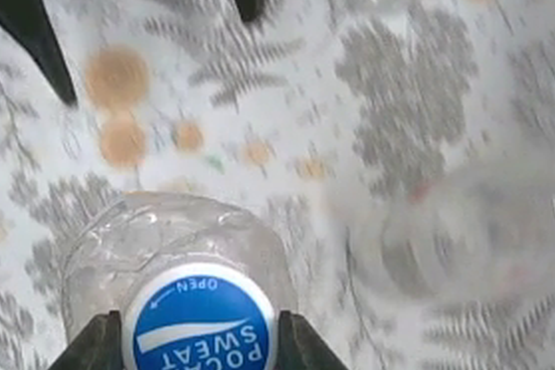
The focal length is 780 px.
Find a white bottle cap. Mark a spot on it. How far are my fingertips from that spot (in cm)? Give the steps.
Where the fingertips would meet: at (202, 332), depth: about 14.9 cm
White bottle cap: at (197, 327), depth: about 13.7 cm
Forward = object depth - fingertip depth = 13.7 - 14.9 = -1.2 cm
Right of the fingertips: about -0.1 cm
Down from the fingertips: about -0.2 cm
Straight-line distance = sqrt(forward^2 + right^2 + down^2) = sqrt((-1.2)^2 + (-0.1)^2 + (-0.2)^2) = 1.2 cm
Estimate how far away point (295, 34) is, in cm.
48.8
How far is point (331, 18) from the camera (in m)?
0.49
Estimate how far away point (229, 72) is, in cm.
48.3
